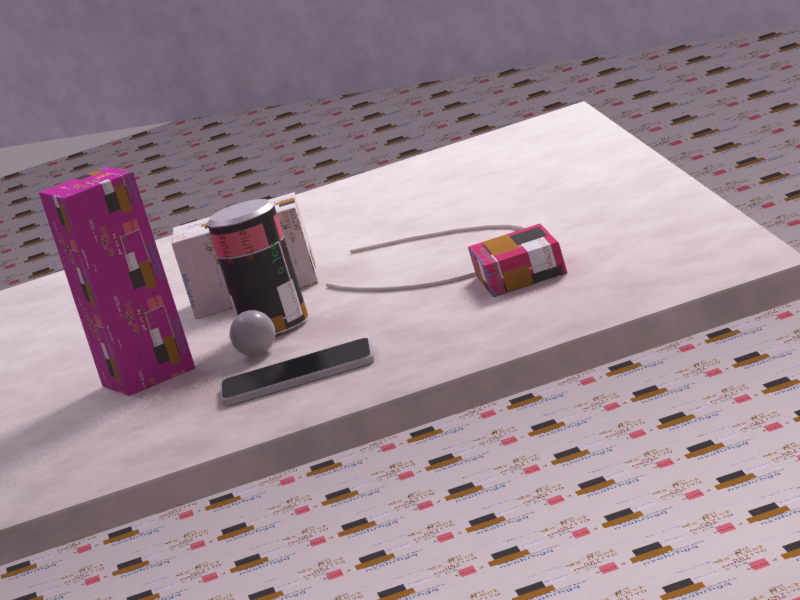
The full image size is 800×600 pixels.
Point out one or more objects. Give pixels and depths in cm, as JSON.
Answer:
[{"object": "phone", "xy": [296, 372], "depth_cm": 296.5}, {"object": "box", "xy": [117, 280], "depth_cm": 306.5}]

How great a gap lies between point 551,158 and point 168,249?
1.437 feet

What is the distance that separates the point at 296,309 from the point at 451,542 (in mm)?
1255

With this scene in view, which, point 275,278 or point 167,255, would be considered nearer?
point 275,278

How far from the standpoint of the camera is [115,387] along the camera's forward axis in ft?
10.195

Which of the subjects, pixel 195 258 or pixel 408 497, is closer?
pixel 195 258

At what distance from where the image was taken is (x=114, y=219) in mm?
3057

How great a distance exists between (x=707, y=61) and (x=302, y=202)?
10.226 ft

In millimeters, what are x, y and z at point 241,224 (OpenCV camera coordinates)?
(-149, -71, 3100)

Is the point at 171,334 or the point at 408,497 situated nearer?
the point at 171,334

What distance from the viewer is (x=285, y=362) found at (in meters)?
3.007

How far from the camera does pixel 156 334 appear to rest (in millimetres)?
3088

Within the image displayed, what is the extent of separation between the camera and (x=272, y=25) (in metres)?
7.428

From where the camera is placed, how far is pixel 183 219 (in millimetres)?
6654

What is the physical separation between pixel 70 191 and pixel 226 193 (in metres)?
3.718

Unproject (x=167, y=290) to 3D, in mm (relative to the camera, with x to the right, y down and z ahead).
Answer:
(-217, -9, 3088)

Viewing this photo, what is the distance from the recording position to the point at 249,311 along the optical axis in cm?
308.0

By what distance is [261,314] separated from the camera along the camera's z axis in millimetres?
3078
